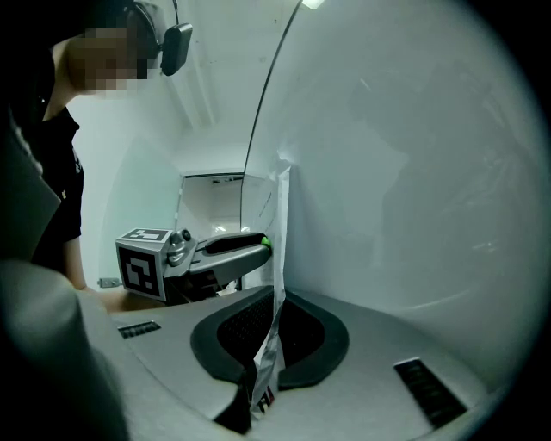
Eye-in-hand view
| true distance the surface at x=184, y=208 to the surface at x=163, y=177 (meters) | 0.52 |
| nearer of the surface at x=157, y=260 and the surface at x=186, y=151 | surface at x=157, y=260 |
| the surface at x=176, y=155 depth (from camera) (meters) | 1.65 |
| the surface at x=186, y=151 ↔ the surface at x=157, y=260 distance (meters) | 2.34 |
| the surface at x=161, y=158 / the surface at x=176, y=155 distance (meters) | 0.64 |
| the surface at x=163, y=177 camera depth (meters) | 1.20 |
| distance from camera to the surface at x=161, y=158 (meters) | 1.15 |
